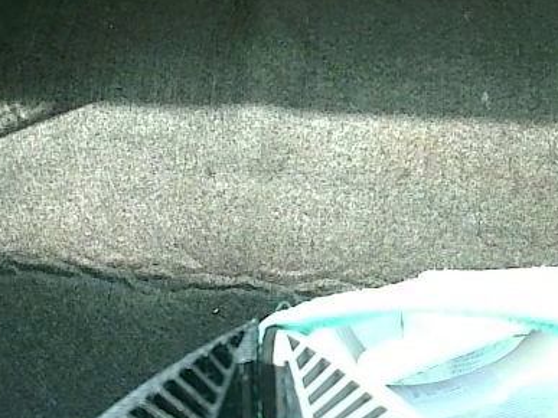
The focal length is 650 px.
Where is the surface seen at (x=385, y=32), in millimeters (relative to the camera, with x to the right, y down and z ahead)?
(47, -77, 291)

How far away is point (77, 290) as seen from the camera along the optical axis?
0.299m

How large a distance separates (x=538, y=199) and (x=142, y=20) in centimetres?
19.3

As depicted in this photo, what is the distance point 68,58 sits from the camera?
1.013 ft

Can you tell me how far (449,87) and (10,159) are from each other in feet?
0.654

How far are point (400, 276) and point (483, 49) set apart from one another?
105 millimetres

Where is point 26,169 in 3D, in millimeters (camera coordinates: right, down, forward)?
(-114, -18, 306)

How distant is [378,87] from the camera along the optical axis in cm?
29.0

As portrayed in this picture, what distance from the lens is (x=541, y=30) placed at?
283mm

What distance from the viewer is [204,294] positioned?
0.955 feet

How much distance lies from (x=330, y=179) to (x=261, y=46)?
67mm

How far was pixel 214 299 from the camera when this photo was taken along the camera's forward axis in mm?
290

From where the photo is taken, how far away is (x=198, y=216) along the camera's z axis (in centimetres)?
29.5

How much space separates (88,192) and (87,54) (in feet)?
0.208

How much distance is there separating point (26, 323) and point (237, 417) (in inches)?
8.10

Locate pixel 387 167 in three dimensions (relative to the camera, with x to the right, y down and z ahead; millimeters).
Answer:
(47, -18, 287)

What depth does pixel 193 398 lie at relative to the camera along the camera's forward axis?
4.36 inches

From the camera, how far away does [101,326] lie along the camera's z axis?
29.5 cm
